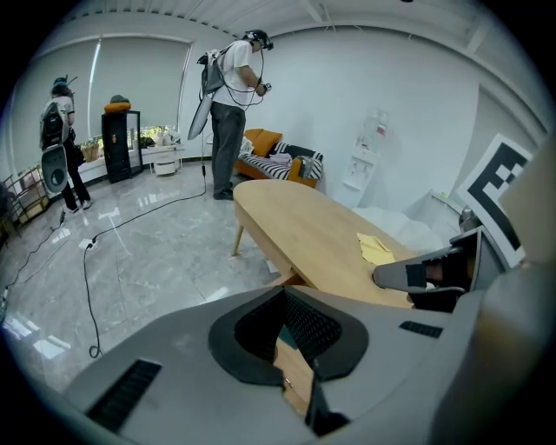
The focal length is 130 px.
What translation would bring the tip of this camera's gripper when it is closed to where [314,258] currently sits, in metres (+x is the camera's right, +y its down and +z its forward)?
(0.075, 0.033, 0.194)

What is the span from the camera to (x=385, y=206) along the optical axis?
4.425ft

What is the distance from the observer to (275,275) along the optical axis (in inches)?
28.86

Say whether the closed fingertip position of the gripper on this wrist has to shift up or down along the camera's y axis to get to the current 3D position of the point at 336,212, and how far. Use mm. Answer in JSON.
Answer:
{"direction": "up", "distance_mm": 97}

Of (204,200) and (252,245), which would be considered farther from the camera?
(204,200)

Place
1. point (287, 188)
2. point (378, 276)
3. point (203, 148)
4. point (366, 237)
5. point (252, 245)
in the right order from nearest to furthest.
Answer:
point (378, 276) < point (366, 237) < point (287, 188) < point (252, 245) < point (203, 148)

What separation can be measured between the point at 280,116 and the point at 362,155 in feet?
4.602

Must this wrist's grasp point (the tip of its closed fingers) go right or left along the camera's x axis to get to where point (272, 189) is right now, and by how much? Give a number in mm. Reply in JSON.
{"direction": "left", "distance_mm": 44}

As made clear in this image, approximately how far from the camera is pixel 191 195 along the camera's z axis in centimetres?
124.8

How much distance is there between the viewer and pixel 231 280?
641 mm

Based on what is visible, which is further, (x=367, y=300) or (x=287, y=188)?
(x=287, y=188)

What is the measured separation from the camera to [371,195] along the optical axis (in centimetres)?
141.0

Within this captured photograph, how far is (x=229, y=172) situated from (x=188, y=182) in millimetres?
787

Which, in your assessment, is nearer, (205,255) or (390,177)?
(205,255)

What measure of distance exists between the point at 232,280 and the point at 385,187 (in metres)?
1.774

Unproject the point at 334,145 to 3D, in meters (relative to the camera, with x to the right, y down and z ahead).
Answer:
(0.695, -0.977, 1.461)

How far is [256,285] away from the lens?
65.2 centimetres

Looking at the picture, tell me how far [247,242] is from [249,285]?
31.6 cm

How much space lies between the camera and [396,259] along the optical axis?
359 millimetres

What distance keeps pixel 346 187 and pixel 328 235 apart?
114.4 cm

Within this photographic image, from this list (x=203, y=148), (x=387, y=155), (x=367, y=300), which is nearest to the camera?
(x=367, y=300)

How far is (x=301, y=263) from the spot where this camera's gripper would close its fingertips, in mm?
180

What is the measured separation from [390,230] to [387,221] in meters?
0.097

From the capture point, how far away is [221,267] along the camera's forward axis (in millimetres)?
690

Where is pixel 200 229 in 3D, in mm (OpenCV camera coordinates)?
(-585, 54, 881)

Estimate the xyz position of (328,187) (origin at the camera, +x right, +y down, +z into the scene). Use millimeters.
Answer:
(668, -483, 1711)

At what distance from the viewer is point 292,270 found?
1.010 ft
